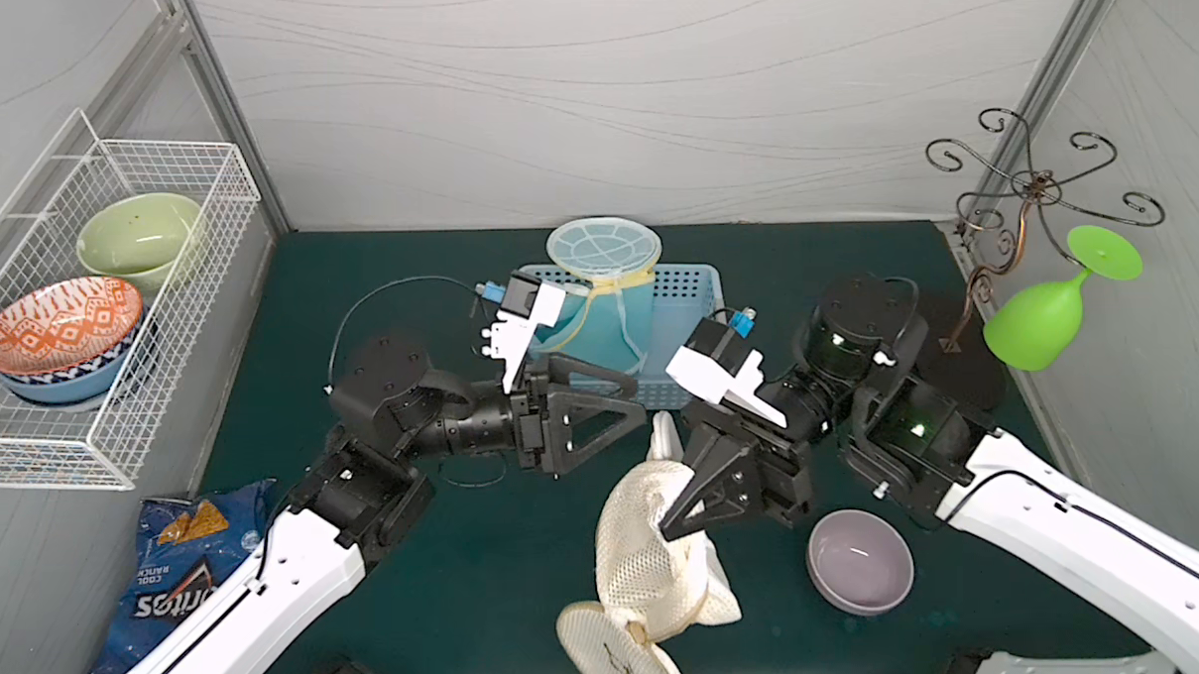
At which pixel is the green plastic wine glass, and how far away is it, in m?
(1036, 324), 0.815 m
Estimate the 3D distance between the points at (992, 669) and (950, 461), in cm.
29.8
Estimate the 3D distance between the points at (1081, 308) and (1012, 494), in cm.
45.2
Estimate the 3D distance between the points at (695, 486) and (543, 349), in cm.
51.7
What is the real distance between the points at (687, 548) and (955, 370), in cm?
70.2
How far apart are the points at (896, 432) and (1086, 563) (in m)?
0.131
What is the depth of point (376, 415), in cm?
49.2
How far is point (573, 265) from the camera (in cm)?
105.9
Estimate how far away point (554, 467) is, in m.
0.538
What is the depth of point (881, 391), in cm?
48.7
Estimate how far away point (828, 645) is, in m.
0.812
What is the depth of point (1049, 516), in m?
0.462
